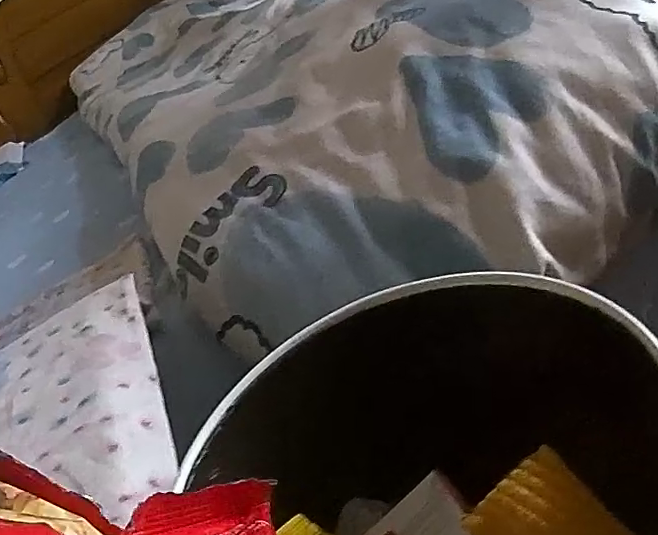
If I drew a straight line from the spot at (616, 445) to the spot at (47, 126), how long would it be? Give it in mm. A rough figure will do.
2326
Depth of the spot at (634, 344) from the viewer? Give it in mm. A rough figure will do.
213
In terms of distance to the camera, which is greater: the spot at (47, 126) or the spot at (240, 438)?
spot at (47, 126)
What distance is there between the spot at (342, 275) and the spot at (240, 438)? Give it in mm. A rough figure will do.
171
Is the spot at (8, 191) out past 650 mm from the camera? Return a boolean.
True
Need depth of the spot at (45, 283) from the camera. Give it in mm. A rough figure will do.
809
